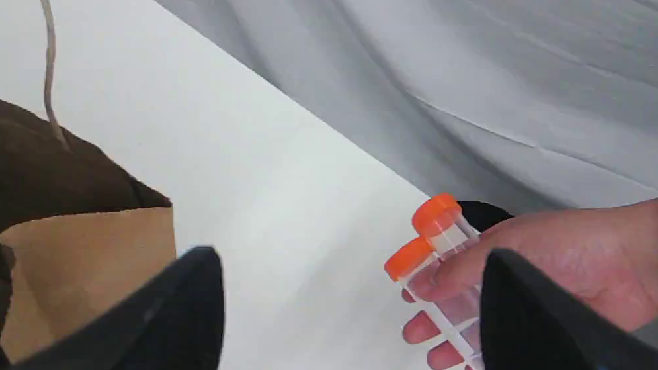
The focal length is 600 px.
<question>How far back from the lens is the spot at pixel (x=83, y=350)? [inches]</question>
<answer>Roughly 3.1 in.</answer>
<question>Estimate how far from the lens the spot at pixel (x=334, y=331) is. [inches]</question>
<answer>About 21.2 in from the camera.</answer>
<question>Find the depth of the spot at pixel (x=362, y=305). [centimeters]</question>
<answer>About 55.9 cm from the camera.</answer>
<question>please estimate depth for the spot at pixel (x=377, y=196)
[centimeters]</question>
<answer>63.5 cm or so.</answer>
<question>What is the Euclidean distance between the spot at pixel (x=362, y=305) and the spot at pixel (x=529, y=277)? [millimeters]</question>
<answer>It comes to 465 mm.</answer>
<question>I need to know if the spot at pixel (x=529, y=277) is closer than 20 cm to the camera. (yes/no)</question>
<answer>yes</answer>
